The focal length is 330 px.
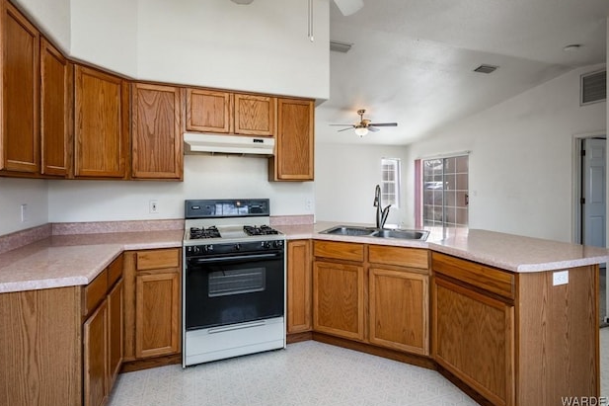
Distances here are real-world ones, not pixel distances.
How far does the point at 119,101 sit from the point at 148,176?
1.94 feet

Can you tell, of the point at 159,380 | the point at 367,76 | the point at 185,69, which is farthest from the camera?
the point at 367,76

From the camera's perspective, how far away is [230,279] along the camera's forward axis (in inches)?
96.8

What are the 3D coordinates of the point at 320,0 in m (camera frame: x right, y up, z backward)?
(0.15, 1.88, -3.08)

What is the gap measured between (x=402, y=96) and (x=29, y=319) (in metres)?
5.42

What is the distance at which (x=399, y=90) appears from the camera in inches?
206

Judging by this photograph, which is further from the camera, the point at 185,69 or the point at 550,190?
the point at 550,190

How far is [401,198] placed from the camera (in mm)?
8810

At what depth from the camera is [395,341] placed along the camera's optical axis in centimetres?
244

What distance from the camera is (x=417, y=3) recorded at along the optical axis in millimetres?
3076

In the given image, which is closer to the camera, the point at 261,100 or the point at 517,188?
the point at 261,100

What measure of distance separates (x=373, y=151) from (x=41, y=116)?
7374 mm

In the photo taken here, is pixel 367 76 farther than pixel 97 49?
Yes

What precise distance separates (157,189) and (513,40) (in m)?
4.18

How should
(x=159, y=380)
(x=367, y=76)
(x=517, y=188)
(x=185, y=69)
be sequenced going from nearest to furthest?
1. (x=159, y=380)
2. (x=185, y=69)
3. (x=367, y=76)
4. (x=517, y=188)

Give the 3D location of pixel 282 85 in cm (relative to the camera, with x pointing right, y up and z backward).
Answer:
(-20, 105, -294)

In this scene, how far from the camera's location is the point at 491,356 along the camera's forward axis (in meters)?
1.82

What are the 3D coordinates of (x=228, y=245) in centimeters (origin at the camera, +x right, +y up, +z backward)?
(-56, -31, -241)

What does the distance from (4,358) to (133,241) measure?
3.43 ft

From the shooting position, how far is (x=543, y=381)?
1.71m

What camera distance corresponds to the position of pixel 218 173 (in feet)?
10.1

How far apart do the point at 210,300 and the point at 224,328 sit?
0.78ft

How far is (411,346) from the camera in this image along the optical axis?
237 centimetres
